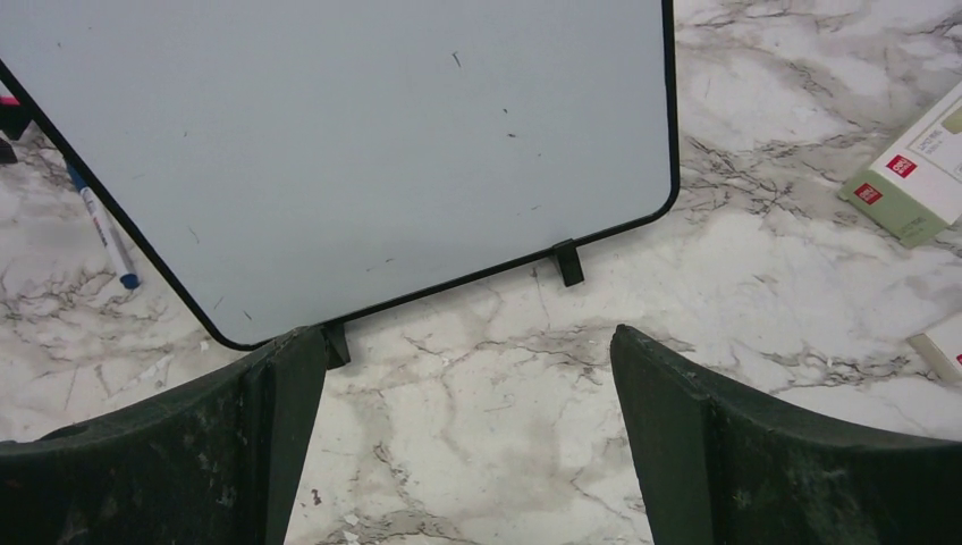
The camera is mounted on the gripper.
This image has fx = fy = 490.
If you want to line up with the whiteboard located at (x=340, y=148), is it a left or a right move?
Left

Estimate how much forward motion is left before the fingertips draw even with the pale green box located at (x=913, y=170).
~15.5 centimeters

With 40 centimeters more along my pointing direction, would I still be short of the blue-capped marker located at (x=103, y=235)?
No

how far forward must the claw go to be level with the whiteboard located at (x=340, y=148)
~12.9 centimeters

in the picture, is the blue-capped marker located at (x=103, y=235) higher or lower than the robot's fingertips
Higher

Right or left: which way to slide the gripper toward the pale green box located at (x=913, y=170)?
Right

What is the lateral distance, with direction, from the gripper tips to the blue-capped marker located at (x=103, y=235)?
Left: 28.8 centimeters

